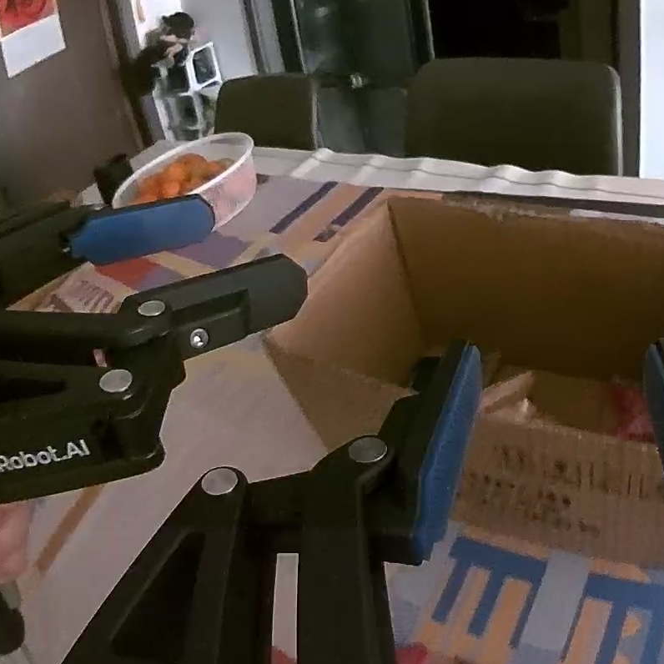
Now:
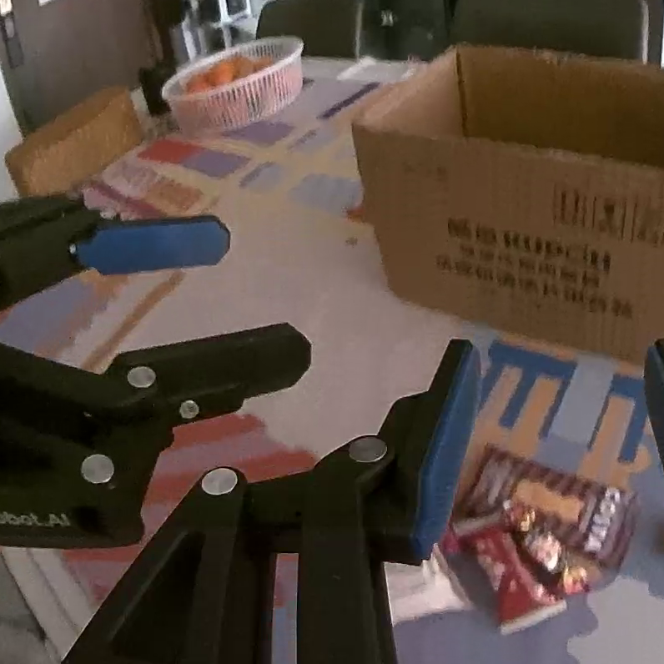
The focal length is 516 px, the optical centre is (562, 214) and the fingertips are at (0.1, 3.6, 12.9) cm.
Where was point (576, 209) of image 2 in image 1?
[522, 462]
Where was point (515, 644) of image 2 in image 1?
out of view
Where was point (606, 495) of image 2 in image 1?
out of view
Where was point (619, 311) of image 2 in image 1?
[586, 530]
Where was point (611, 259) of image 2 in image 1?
[569, 499]
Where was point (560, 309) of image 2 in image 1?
[522, 521]
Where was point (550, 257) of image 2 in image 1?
[501, 489]
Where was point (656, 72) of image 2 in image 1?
[623, 227]
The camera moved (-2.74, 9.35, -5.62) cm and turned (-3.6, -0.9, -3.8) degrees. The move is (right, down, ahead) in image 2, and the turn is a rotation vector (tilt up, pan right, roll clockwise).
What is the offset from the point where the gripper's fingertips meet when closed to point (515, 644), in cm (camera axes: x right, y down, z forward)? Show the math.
Same point in image 1: out of view, so can't triangulate
Depth by eye ≈ 18.0 cm
Right of the camera ≈ -2.2 cm
Down from the camera ≈ 20.4 cm
From the fingertips = (right, down, depth) - fingertips = (-2.2, 20.4, 18.0) - (0.1, 3.6, 12.9) = (-2.3, 16.8, 5.1) cm
Would the fingertips close on that exact spot? no
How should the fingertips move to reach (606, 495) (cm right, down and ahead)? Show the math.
Same point in image 1: out of view, so can't triangulate
Depth by eye ≈ 24.3 cm
Right of the camera ≈ 2.4 cm
Down from the camera ≈ 14.9 cm
From the fingertips = (right, down, depth) - fingertips = (2.4, 14.9, 24.3) - (0.1, 3.6, 12.9) = (2.3, 11.3, 11.4) cm
Would the fingertips close on that exact spot? no
